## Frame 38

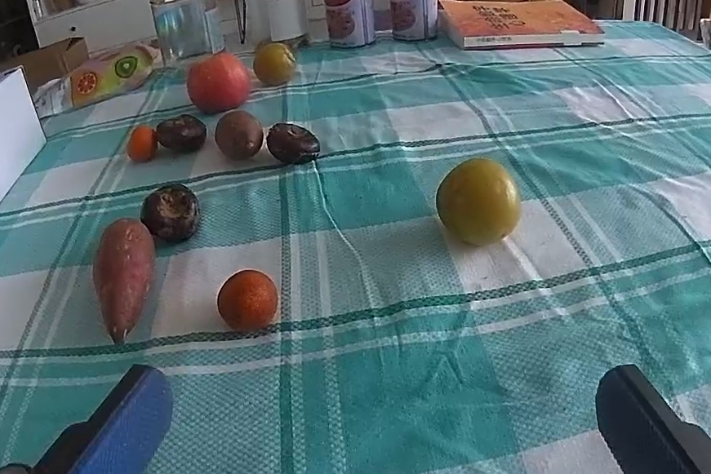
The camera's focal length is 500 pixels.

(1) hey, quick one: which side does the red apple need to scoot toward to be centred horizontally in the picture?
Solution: right
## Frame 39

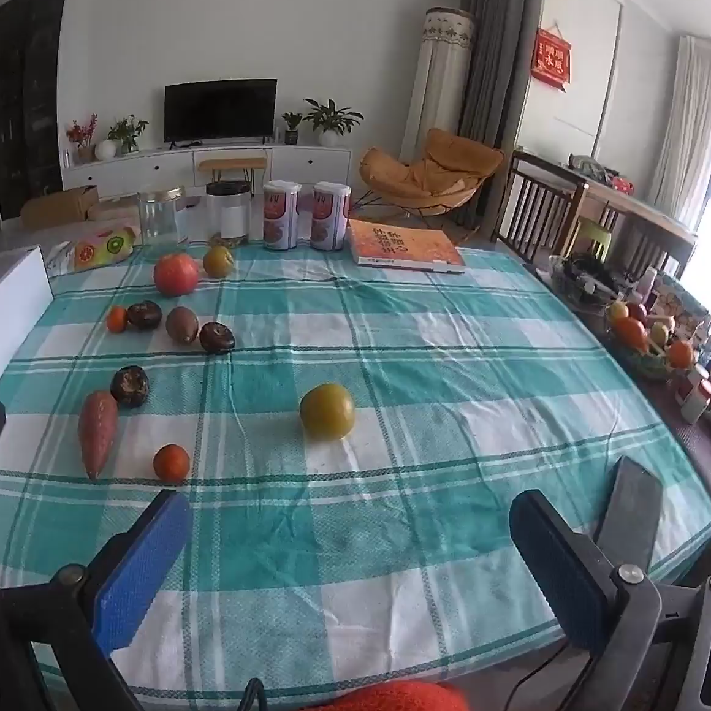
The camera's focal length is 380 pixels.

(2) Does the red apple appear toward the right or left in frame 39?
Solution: left
